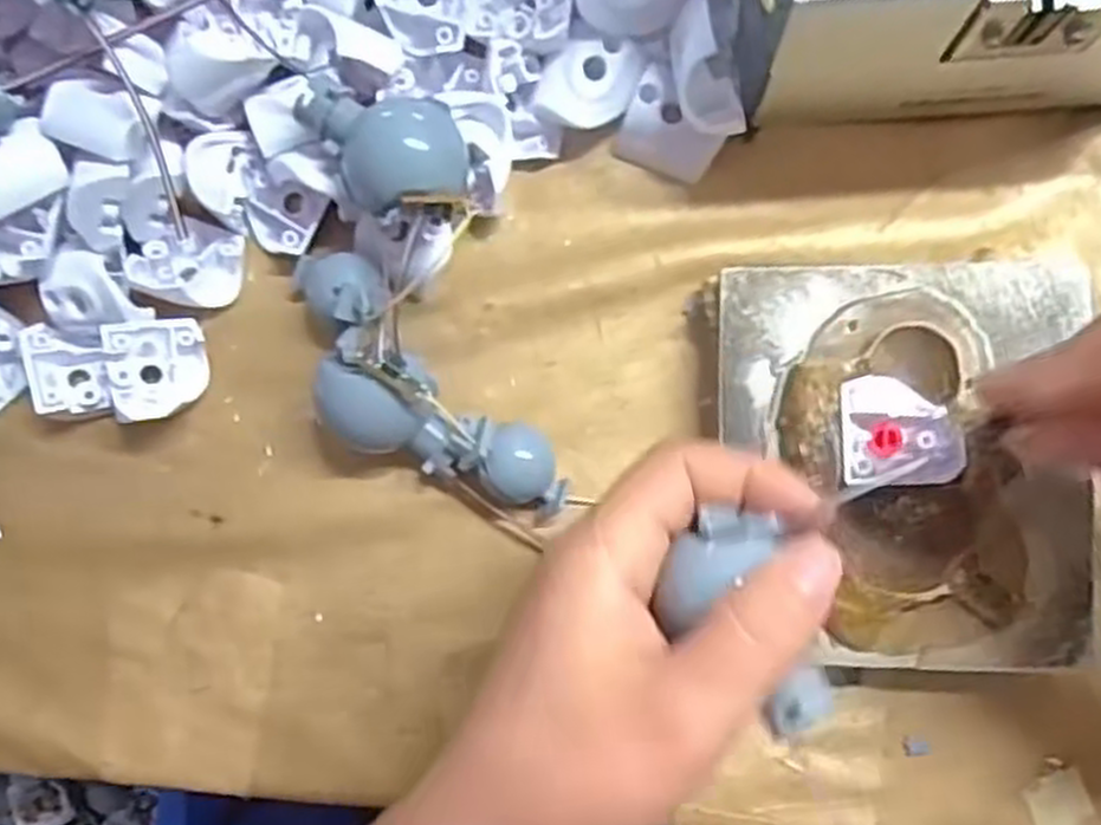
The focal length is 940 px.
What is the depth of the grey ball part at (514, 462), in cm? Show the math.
Edges: (519, 422), (519, 508)
True span ≈ 2.6 cm
Span in pixels = 508 − 422 = 86 px
Distance from the camera = focal length × true span / span in pixels = 940 × 2.6 / 86 = 28.4 cm
